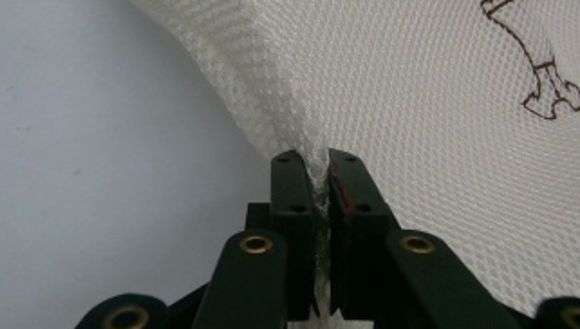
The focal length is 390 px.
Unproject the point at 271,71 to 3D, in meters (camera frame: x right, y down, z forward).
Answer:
(-0.006, -0.030, 0.125)

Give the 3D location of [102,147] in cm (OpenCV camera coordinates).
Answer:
(-7.7, -0.7, 15.8)

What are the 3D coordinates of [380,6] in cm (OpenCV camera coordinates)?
(4.5, -7.8, 19.5)

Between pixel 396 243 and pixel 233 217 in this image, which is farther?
pixel 233 217

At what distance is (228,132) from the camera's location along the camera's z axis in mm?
171

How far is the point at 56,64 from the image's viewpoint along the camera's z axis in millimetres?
177

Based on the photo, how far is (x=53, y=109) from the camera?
0.536 ft

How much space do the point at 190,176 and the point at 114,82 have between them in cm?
6.2

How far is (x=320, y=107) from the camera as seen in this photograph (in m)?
0.17

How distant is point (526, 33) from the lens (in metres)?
0.22

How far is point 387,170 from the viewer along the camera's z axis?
0.542 ft

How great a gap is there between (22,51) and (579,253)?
0.26 meters

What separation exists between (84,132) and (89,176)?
22 millimetres

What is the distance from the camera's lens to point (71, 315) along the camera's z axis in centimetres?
12.4

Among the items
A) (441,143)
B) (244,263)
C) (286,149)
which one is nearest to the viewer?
(244,263)

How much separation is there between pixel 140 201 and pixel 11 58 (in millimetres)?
99

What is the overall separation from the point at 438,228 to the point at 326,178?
0.224ft

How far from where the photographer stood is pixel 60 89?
0.17 m

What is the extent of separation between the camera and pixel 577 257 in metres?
0.16

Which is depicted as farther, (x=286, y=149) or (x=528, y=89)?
(x=528, y=89)

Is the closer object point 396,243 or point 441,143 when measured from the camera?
point 396,243

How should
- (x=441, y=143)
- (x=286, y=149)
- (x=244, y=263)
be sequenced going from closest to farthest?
(x=244, y=263) → (x=286, y=149) → (x=441, y=143)

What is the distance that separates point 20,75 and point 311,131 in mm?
141
